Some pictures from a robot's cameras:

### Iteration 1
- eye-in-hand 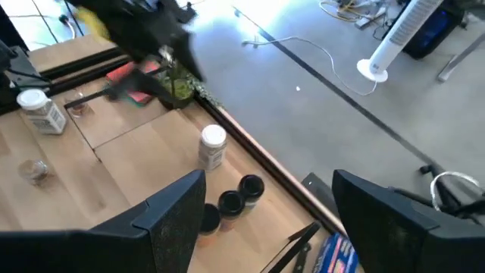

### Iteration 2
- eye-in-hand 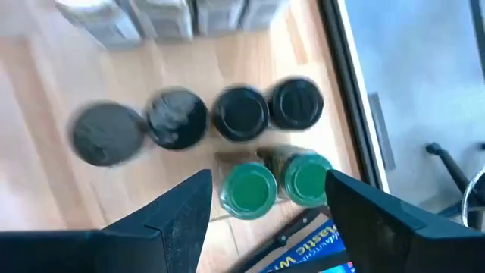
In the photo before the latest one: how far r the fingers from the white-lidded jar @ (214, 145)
350 mm
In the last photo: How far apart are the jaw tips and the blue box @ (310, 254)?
269 mm
